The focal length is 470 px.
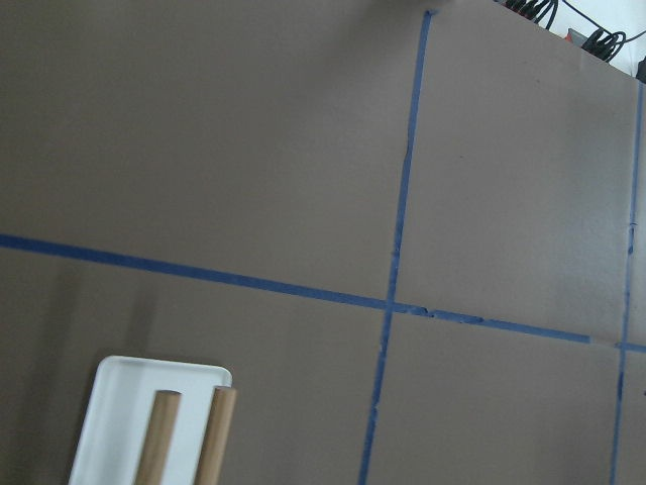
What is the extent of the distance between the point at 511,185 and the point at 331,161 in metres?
0.250

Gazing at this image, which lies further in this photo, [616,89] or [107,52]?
[616,89]

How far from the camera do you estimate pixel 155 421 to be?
0.273 meters

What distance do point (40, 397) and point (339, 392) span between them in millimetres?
255

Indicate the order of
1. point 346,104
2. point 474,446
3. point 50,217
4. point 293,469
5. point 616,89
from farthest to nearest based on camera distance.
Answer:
point 616,89
point 474,446
point 346,104
point 293,469
point 50,217

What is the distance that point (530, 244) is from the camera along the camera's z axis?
591 millimetres

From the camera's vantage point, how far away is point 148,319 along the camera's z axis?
39.1cm

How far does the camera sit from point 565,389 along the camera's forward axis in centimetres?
60.1

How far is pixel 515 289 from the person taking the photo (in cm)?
57.4

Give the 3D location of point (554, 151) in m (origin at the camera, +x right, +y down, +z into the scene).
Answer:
(0.307, -0.125, 0.623)

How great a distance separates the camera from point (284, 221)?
45.0 centimetres

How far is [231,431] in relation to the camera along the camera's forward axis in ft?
1.358

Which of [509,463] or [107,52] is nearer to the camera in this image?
[107,52]

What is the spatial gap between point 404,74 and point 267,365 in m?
0.345

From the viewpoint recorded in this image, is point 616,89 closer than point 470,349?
No

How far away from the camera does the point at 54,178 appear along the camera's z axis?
36.8 cm

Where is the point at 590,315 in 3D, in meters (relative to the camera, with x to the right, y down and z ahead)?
(0.360, 0.095, 0.632)

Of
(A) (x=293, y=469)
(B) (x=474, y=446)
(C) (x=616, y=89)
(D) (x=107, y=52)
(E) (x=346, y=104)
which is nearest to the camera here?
(D) (x=107, y=52)

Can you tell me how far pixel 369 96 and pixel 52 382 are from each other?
0.395 meters

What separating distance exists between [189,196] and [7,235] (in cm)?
13.9

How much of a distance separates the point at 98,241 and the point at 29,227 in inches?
1.93

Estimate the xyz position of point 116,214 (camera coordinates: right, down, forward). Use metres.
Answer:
(-0.170, -0.025, 0.386)

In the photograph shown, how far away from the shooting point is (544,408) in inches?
22.93
